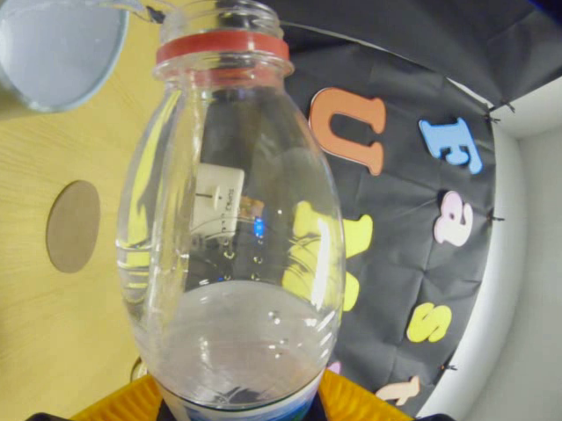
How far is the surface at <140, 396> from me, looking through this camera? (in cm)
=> The camera sees the surface at <140, 396> at a depth of 8.0 cm.
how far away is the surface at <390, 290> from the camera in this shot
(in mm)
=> The distance from the camera to the surface at <390, 290> is 990 mm.
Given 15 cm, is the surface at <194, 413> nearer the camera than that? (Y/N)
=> Y
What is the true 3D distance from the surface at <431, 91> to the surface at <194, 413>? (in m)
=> The distance of the surface at <431, 91> from the surface at <194, 413> is about 1.481 m.
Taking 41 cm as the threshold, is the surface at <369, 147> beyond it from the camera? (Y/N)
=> Y
